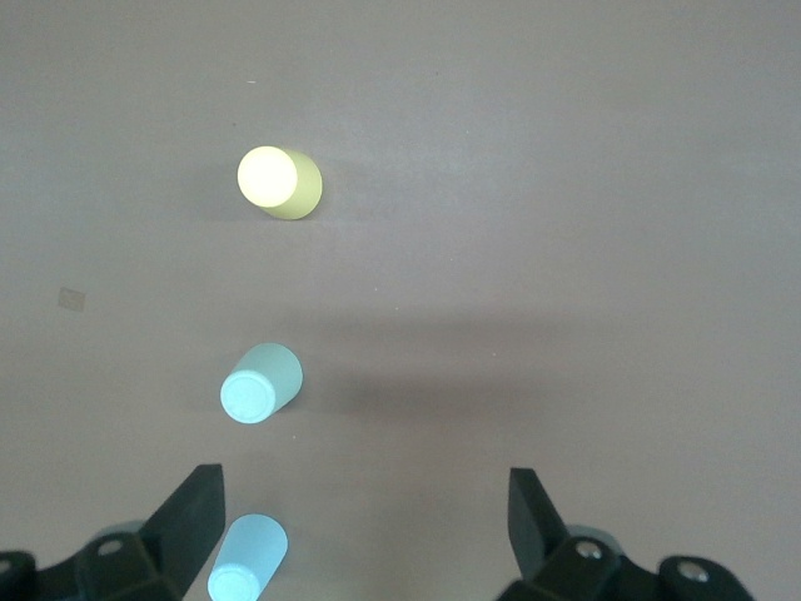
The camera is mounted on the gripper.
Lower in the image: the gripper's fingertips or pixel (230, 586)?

Pixel (230, 586).

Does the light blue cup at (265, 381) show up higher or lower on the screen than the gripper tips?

Higher.

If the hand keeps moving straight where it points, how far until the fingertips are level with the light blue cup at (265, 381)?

Around 31.5 cm.

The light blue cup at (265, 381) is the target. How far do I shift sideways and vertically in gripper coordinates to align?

12.3 cm to the left, 5.5 cm down.

